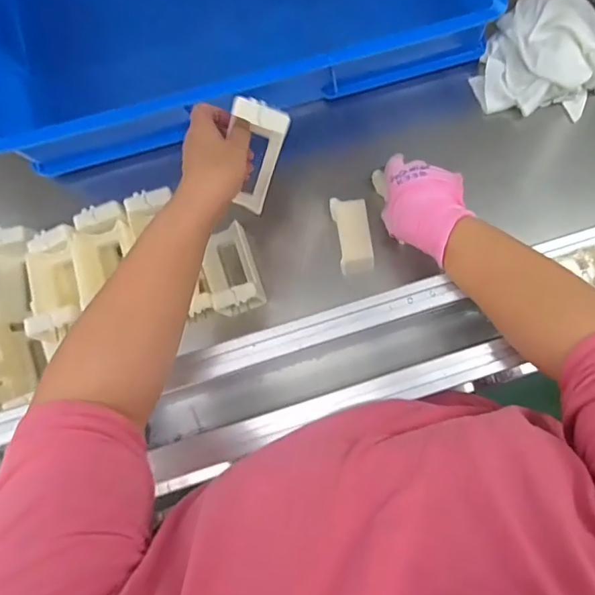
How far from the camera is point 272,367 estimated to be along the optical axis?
0.584 meters

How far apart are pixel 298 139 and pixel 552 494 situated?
55.4cm

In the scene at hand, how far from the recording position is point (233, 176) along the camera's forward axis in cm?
45.1

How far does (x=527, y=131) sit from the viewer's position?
0.810 m

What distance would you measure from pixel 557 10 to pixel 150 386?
62.1 centimetres

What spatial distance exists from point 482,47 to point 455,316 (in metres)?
0.354

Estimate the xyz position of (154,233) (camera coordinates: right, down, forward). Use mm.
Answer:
(-110, -53, 424)

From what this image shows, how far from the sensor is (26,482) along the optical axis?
314 millimetres

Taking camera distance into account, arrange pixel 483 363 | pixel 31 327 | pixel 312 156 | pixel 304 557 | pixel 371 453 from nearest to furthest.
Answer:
pixel 304 557, pixel 371 453, pixel 483 363, pixel 31 327, pixel 312 156

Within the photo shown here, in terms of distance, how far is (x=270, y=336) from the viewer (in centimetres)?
47.2

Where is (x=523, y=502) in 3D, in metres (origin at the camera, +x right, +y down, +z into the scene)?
(0.112, 0.101, 0.231)

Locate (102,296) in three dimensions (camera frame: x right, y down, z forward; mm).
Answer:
(-141, -2, 405)

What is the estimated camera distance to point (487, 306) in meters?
0.420

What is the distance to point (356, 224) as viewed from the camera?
564mm

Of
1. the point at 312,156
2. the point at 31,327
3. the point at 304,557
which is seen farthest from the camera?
the point at 312,156

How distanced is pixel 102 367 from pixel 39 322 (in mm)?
204

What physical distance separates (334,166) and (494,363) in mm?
387

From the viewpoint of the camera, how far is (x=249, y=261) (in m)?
0.606

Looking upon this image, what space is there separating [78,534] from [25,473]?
0.064 metres

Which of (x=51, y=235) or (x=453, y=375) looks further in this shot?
(x=51, y=235)

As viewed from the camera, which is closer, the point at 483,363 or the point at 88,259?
the point at 483,363

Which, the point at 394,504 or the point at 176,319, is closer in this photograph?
the point at 394,504

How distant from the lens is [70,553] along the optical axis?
270 millimetres
